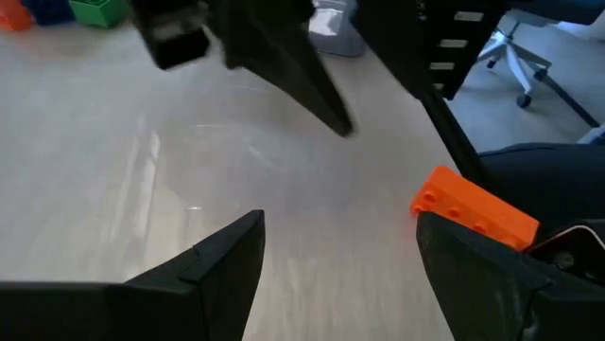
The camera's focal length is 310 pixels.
Of the two, pixel (327, 34) and pixel (571, 80), which one is farther back?
=> pixel (571, 80)
Q: distance between pixel (327, 34) and pixel (191, 107)? Report lengths in cm.
=> 14.6 cm
Which one is closer to the lens, pixel (508, 278) or pixel (416, 325), in this image?
=> pixel (508, 278)
Which lies at a shorter distance from the camera: pixel (191, 107) or pixel (466, 188)?
=> pixel (466, 188)
Please report the distance between the lens and pixel (577, 89). Report lengths in cm.
=> 185.3 cm
Find the real distance, not the image one, between pixel (466, 188) and pixel (571, 80). Report lengths in cm.
=> 241.7 cm
